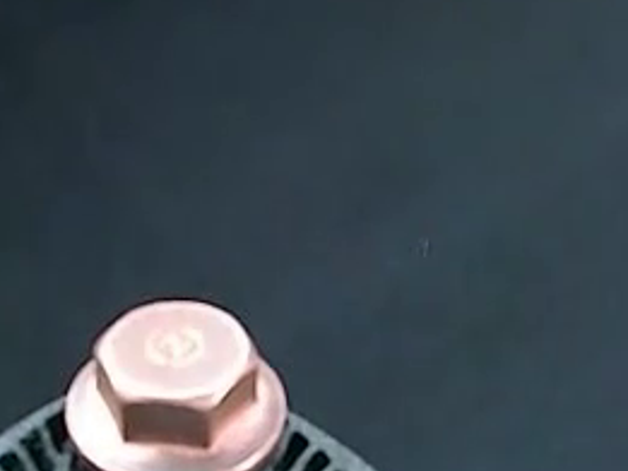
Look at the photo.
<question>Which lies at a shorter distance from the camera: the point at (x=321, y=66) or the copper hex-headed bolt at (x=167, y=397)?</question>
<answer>copper hex-headed bolt at (x=167, y=397)</answer>
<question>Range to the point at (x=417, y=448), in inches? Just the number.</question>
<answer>13.3</answer>
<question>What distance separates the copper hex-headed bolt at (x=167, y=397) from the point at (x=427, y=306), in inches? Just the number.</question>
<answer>10.7</answer>
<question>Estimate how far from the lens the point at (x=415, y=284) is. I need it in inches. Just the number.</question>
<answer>14.7</answer>
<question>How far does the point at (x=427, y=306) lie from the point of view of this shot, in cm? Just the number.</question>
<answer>36.9</answer>
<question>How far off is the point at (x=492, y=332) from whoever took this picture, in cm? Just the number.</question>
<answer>37.3</answer>
